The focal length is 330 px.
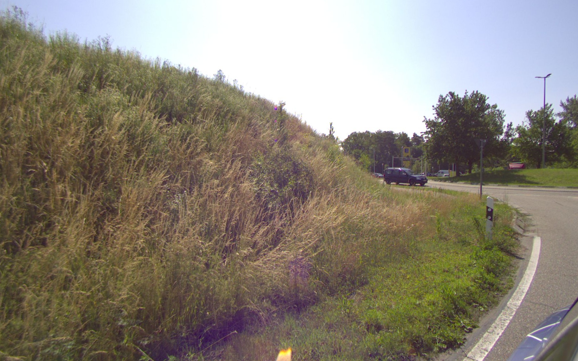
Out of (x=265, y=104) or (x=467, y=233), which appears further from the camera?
(x=265, y=104)

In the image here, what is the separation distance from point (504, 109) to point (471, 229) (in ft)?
148

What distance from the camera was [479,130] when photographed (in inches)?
1454

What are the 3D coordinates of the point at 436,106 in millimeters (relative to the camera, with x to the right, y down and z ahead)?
(17043, -8298, 38631)

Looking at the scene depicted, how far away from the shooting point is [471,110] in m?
38.5

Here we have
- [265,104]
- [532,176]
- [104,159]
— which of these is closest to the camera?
[104,159]

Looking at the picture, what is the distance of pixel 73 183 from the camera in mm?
4741

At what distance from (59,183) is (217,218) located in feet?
7.65

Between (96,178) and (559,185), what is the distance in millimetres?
33218

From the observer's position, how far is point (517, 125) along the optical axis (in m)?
45.8

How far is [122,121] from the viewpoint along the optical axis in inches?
251

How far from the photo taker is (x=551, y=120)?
44071mm

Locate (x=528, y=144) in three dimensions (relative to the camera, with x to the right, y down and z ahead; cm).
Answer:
(3174, -459, 4501)

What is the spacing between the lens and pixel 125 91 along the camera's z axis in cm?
700

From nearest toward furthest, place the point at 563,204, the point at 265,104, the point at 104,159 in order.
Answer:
1. the point at 104,159
2. the point at 265,104
3. the point at 563,204

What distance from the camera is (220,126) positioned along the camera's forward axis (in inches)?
364

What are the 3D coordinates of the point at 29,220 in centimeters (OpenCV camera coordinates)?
(-348, 51, 425)

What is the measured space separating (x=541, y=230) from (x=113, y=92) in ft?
36.9

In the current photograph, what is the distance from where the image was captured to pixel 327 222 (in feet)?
22.7

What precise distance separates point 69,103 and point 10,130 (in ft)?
5.04

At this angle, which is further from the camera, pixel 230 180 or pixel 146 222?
pixel 230 180

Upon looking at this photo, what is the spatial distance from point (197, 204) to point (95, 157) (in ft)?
6.12

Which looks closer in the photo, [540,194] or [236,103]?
[236,103]
